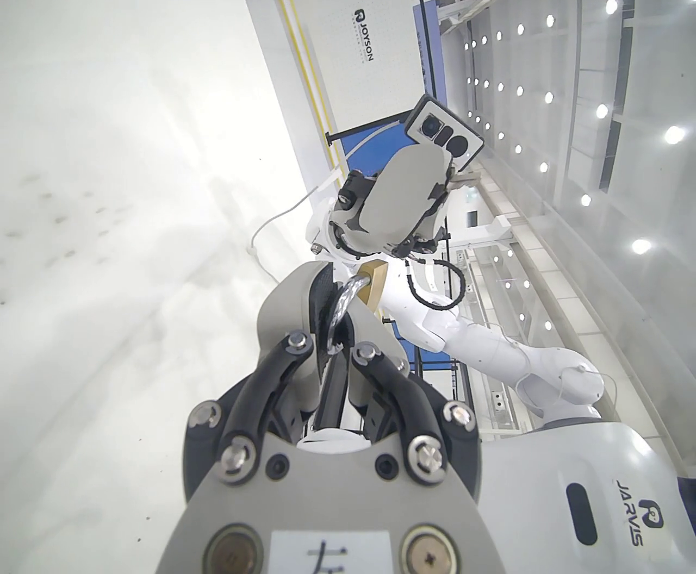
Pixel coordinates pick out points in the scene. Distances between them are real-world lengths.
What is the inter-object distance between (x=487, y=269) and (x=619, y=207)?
107.72 inches

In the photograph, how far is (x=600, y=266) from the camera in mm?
3753

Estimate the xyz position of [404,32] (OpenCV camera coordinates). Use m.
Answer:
(0.534, -2.080, 1.995)

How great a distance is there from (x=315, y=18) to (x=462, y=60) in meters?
5.48

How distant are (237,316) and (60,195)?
22.1cm

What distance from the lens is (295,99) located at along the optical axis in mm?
2063

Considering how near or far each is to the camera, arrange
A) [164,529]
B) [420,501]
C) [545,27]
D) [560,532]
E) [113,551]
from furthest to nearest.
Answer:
[545,27], [560,532], [164,529], [113,551], [420,501]

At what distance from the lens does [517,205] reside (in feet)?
18.12

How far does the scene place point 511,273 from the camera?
543.1 cm

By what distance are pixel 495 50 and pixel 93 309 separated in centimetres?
794.2

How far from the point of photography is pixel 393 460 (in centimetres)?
6.2

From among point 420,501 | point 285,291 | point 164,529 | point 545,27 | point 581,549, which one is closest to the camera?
point 420,501

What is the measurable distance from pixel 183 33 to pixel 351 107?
2.66 meters

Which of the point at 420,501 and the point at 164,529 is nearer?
the point at 420,501

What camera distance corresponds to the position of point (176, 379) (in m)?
0.26

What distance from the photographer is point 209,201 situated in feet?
1.04

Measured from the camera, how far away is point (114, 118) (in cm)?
21.0

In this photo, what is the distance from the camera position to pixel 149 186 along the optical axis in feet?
0.79

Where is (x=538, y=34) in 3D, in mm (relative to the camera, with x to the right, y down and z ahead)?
(3417, -4359, 3969)

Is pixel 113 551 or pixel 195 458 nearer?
pixel 195 458

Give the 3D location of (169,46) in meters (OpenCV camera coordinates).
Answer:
(-0.187, -0.267, 0.264)

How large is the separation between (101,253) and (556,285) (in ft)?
19.02

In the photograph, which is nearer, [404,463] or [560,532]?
[404,463]
